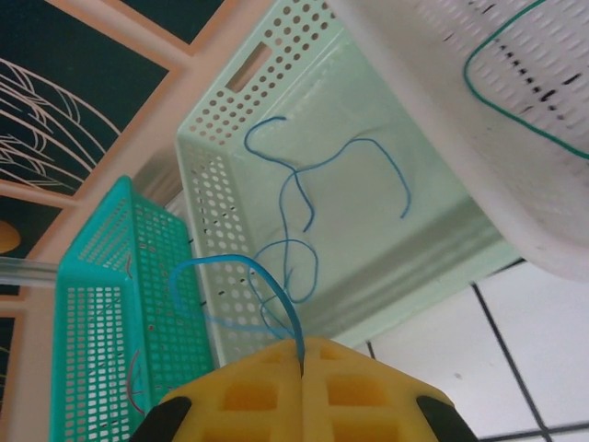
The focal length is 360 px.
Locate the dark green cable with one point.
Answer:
(466, 74)

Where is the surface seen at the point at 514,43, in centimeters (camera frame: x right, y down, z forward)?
(16.9, -13.8, 27.5)

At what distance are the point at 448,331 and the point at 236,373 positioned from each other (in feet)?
0.783

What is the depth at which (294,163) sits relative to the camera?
0.415m

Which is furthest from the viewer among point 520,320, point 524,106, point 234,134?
point 234,134

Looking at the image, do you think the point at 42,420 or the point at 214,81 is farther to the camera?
the point at 42,420

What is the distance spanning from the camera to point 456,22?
0.313m

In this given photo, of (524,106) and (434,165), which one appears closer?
(524,106)

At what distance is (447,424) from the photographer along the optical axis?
5.5 centimetres

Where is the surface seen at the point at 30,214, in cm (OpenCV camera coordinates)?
(-45.1, -1.9, 61.7)

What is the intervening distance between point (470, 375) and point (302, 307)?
6.39 inches

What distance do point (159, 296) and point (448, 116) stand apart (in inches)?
14.08

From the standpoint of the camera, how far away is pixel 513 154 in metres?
0.256

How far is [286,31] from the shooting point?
39.3cm

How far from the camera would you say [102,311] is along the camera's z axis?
590mm

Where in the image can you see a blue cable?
(300, 188)

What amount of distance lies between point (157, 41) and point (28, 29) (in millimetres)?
123

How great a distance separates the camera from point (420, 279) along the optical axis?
0.949 feet

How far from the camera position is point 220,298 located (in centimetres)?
34.1

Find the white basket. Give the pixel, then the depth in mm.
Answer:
[414, 74], 226 mm
